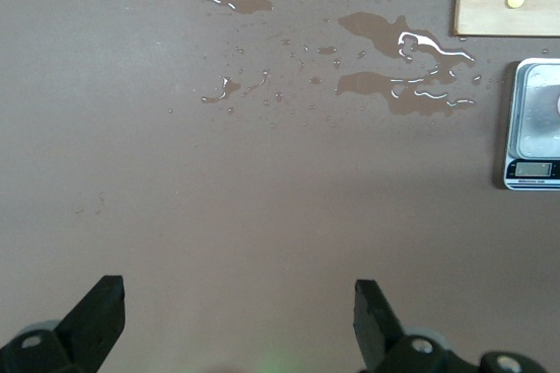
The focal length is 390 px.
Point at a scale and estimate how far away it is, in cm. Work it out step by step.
Position in the image: (547, 145)
Endpoints: (545, 59), (545, 190)
Span in the image = 190 - 59 = 131 px
Physical span ≈ 20.3 cm
Distance = focal length * physical span / span in the image = 390 * 20.3 / 131 = 60.4 cm
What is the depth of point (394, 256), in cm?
66.2
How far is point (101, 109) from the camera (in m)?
0.626
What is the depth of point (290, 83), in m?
0.613
